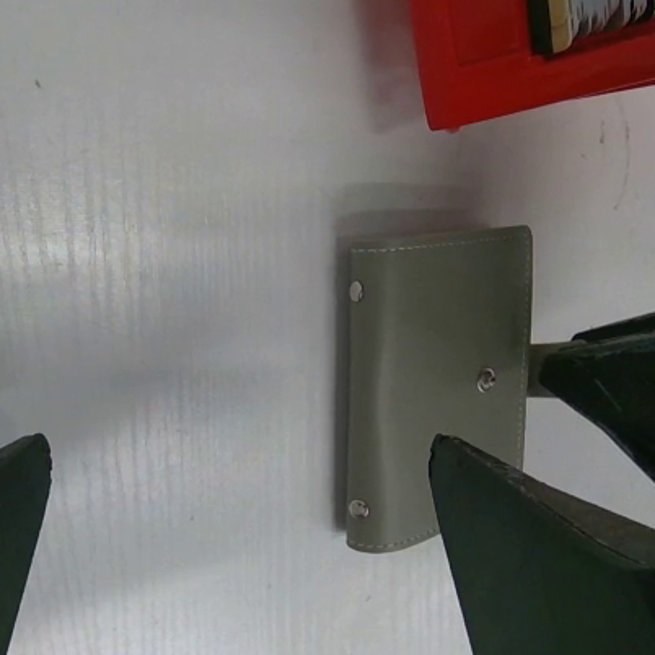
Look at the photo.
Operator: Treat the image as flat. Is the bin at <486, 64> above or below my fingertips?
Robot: above
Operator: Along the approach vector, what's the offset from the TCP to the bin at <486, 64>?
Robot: roughly 3.3 inches
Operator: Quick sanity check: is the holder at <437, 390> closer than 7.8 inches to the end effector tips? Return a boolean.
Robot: true
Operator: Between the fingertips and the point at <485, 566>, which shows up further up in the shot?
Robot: the fingertips
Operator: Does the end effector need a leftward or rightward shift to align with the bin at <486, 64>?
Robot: right
